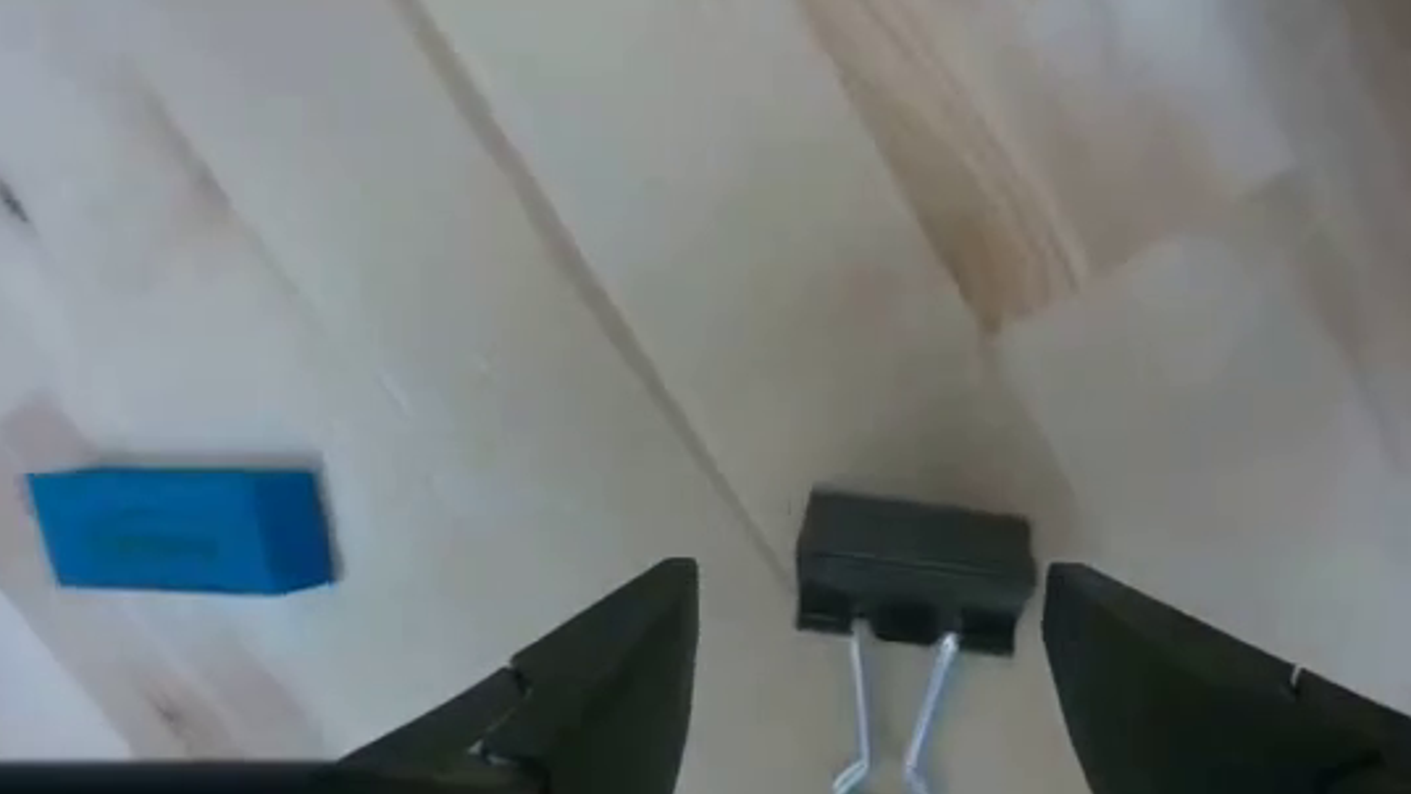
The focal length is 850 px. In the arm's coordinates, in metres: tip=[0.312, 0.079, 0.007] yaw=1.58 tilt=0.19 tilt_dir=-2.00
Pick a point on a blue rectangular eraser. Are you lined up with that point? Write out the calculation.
Blue rectangular eraser: pixel (179, 527)
Where the gripper would land: (880, 562)
Error right in the image: about -0.116 m
Error up in the image: about -0.004 m
Image right, in the arm's axes = (cos(yaw), sin(yaw)) = (cos(1.58), sin(1.58)) = (-0.009, 1.000)
Image up, in the arm's axes = (-sin(yaw), cos(yaw)) = (-1.000, -0.009)
Move = error right * image right + error up * image up = -0.116 * (-0.009, 1.000) + (-0.004) * (-1.000, -0.009) = (0.005, -0.116) m
Target = tip + move = (0.312, 0.079) + (0.005, -0.116) = (0.317, -0.037) m
Length of the move = sqrt(0.005^2 + (-0.116)^2) = 0.116 m
Lined up (within 0.02 m)? 0.116 >= 0.02, so no
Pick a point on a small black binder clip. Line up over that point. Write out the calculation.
Small black binder clip: pixel (915, 571)
Where the gripper would land: (880, 562)
Error right in the image: about 0.005 m
Error up in the image: about -0.001 m
Image right, in the arm's axes = (cos(yaw), sin(yaw)) = (cos(1.58), sin(1.58)) = (-0.009, 1.000)
Image up, in the arm's axes = (-sin(yaw), cos(yaw)) = (-1.000, -0.009)
Move = error right * image right + error up * image up = 0.005 * (-0.009, 1.000) + (-0.001) * (-1.000, -0.009) = (0.001, 0.005) m
Target = tip + move = (0.312, 0.079) + (0.001, 0.005) = (0.313, 0.084) m
Length of the move = sqrt(0.001^2 + 0.005^2) = 0.005 m
Already lined up (within 0.02 m)? 0.005 < 0.02, so yes
